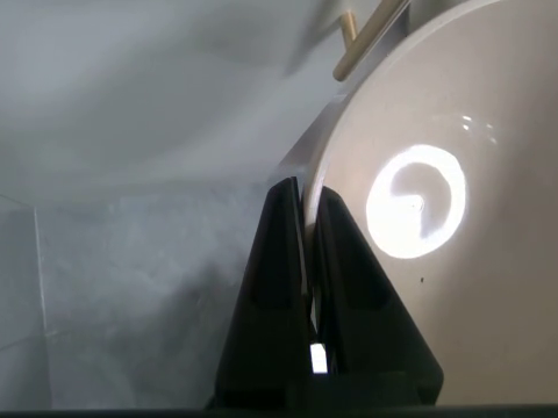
Input: From the point at x=74, y=194, how far is the point at x=78, y=29? Use centimeters. Round it. Reply in plain English.
Output: It comes to 43 cm.
Input: i need the depth for the point at x=233, y=213
Use centimeters. Round it. Reply in plain English.
Output: It's about 80 cm away.
Input: Is it more than 40 cm from the camera to the point at x=223, y=210? Answer yes or no.
Output: Yes.
Input: Distance from the point at x=99, y=16 to the point at x=122, y=224? Use centimeters. Round it. Reply in plain English.
Output: Around 60 cm, point to point.
Input: In this picture, how far from the camera is the point at x=99, y=16? Use centimeters. Round it. Reply in plain English.
Output: Roughly 20 cm.
